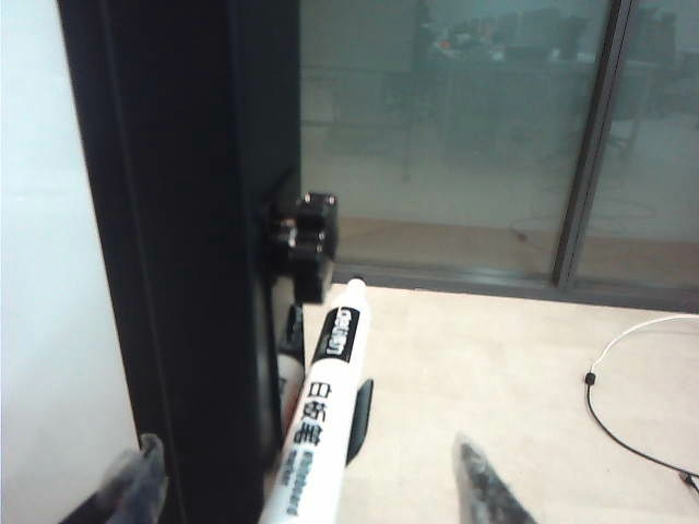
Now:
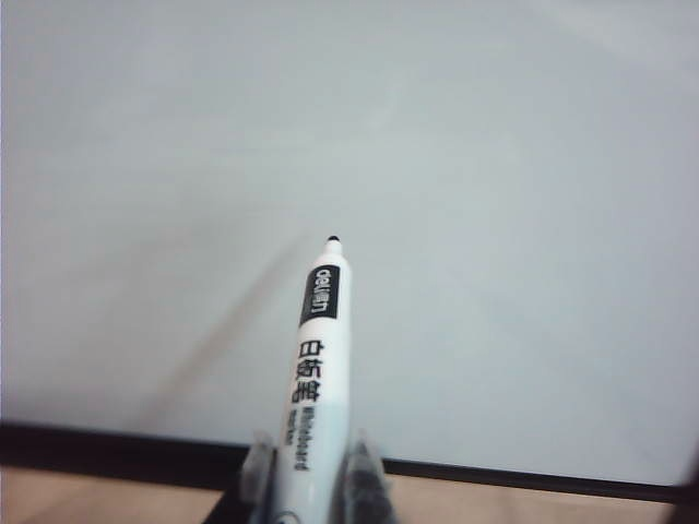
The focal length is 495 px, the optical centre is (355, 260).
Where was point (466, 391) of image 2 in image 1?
out of view
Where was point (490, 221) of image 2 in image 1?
out of view
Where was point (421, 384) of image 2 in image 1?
out of view
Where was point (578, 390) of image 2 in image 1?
out of view
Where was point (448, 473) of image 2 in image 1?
out of view
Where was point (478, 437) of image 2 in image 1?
out of view
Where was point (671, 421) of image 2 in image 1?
out of view
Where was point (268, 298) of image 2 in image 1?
out of view
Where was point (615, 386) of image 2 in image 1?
out of view
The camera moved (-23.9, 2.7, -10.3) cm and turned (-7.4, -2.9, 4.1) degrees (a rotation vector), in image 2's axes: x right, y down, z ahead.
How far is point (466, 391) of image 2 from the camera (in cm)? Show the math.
Match in image 1: out of view, so can't triangulate
Depth by eye: about 29.7 cm
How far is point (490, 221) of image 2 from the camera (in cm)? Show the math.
Match in image 1: out of view, so can't triangulate
Depth by eye: about 24.9 cm
